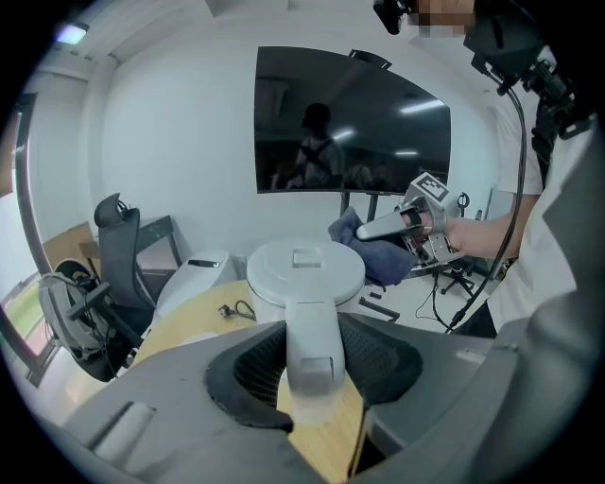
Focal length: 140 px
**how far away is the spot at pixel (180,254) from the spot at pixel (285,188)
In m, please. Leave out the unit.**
1.212

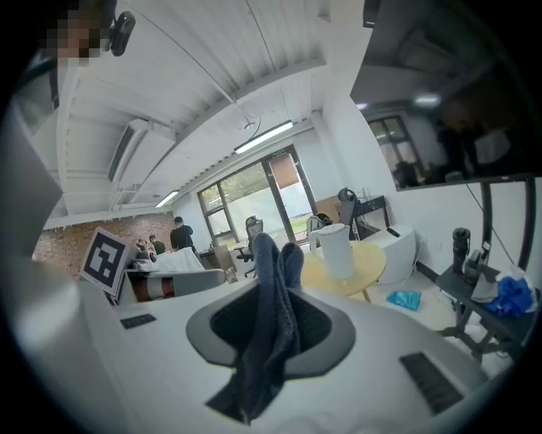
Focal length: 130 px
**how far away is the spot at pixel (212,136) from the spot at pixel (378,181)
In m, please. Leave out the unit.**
2.834

